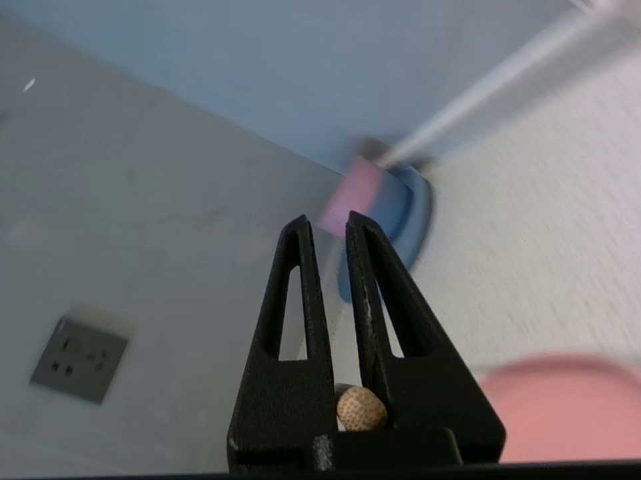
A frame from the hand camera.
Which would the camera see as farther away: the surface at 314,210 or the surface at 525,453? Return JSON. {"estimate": "surface at 314,210"}
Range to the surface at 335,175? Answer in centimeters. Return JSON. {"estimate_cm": 72.1}
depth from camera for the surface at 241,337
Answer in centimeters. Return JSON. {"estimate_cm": 61.5}
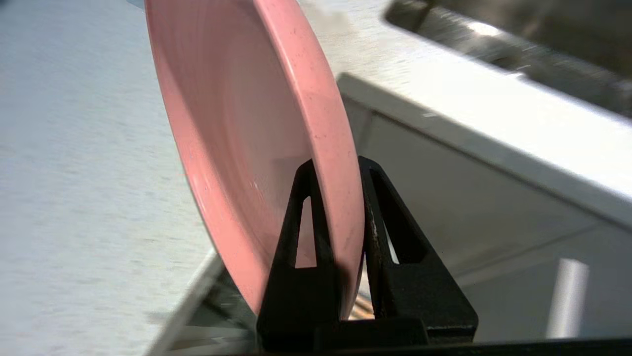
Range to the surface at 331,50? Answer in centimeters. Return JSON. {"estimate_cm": 38.9}
